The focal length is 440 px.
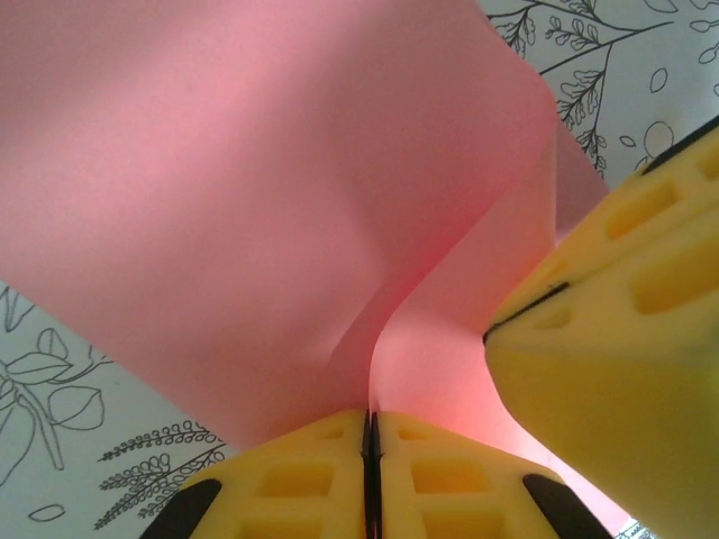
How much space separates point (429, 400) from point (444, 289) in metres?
0.03

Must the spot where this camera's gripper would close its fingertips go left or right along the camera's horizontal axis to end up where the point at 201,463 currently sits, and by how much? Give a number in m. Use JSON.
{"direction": "left", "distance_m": 0.034}

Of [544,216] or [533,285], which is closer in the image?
[533,285]

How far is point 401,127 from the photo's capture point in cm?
8.8

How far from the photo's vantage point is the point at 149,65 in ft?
0.24

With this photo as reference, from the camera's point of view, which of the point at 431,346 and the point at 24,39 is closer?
the point at 24,39

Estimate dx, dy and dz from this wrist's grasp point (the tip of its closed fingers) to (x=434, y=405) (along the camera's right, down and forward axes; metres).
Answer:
(0.014, -0.004, 0.003)

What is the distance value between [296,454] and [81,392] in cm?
4.2

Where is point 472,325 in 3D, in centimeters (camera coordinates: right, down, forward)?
(2.4, 1.2, 9.7)

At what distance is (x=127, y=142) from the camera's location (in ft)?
0.24

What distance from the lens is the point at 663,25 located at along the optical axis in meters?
0.10

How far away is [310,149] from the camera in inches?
3.30

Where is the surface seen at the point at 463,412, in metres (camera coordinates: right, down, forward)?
(0.023, 0.032, 0.099)

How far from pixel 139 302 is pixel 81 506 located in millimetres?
40

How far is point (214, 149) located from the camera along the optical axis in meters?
0.08

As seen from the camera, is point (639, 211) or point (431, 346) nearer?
point (639, 211)

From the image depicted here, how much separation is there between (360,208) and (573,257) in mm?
41

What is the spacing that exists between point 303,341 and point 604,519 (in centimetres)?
9.8

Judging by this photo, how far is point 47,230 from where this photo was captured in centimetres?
7.3

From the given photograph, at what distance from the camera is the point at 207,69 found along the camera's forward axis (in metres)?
0.08

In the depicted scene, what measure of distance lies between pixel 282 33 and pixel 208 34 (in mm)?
13

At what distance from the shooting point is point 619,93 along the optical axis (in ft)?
0.33

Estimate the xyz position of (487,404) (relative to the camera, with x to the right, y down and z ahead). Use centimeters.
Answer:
(2.9, 3.1, 10.1)

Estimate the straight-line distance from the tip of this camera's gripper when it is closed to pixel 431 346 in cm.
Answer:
2.2
